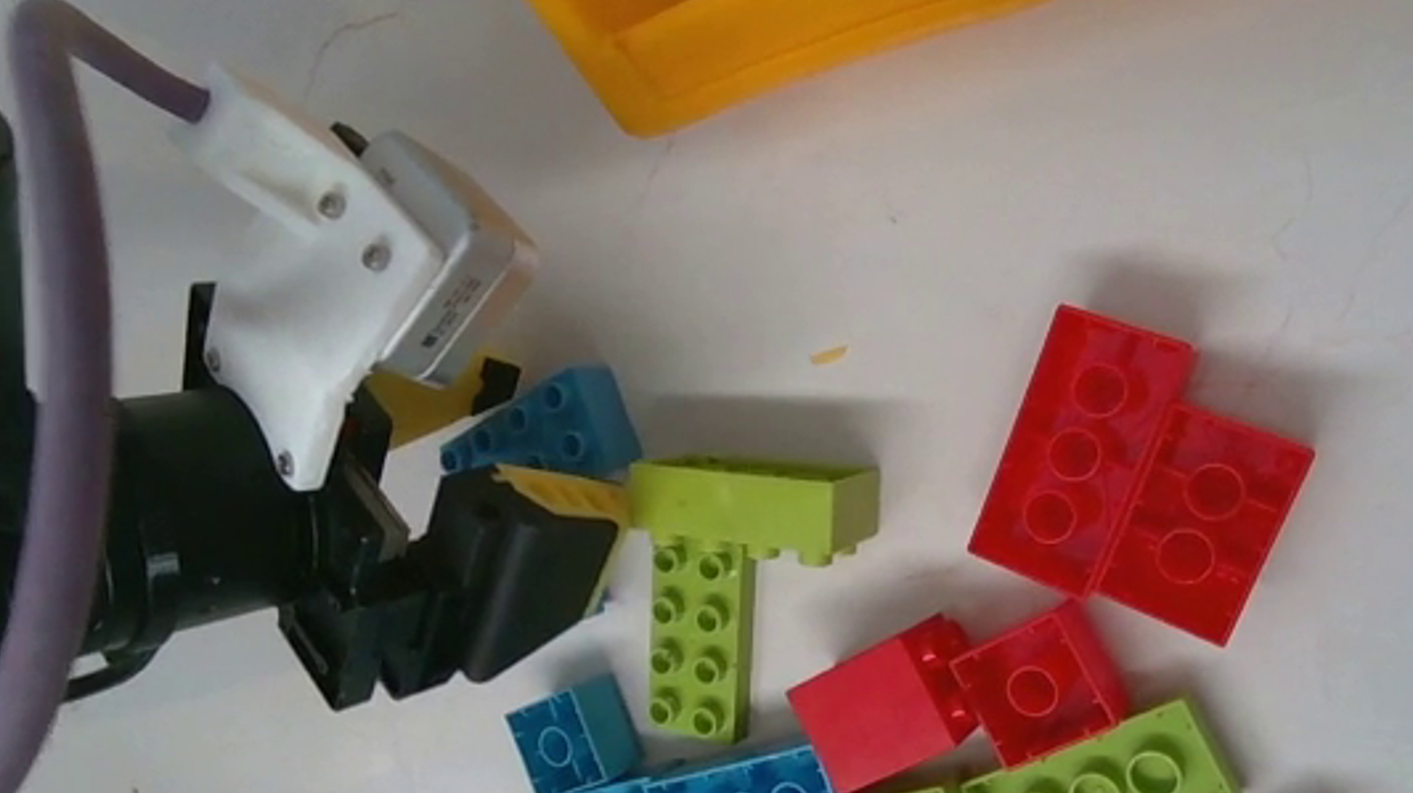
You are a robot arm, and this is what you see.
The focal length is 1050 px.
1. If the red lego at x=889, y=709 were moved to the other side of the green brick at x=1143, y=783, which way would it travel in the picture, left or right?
Right.
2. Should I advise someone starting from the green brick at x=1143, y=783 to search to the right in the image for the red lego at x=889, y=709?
No.
